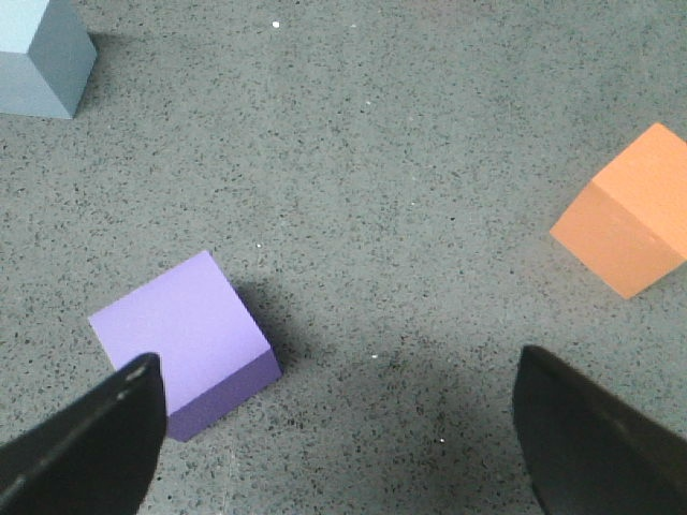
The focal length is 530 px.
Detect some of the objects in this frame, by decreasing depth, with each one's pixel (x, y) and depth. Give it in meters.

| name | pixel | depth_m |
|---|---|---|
| light blue cube | [47, 55] | 0.324 |
| orange cube | [628, 225] | 0.277 |
| purple cube | [215, 356] | 0.235 |

